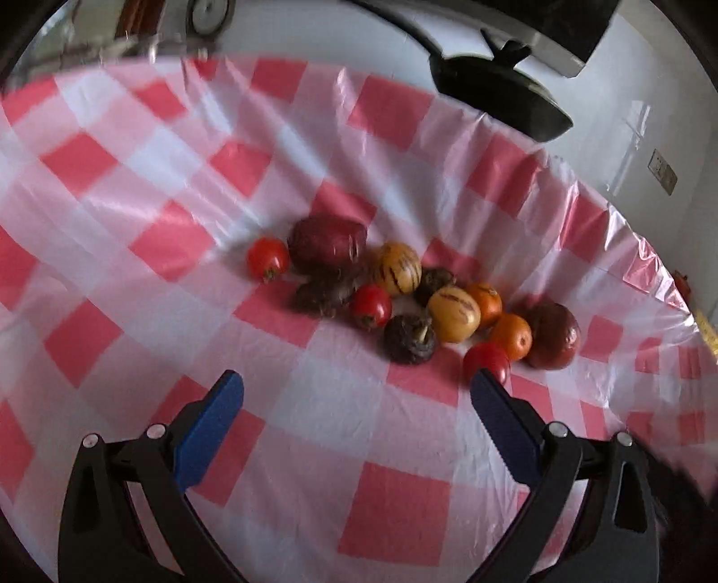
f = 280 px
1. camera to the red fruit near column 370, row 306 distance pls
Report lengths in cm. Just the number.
18.7
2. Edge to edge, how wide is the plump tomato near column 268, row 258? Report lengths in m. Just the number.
0.033
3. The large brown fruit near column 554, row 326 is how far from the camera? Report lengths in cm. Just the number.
20.1
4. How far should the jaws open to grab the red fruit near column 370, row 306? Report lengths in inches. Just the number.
1.2
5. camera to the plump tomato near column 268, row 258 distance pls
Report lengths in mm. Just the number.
193
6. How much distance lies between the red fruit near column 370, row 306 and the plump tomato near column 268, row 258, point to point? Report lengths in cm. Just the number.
8.2
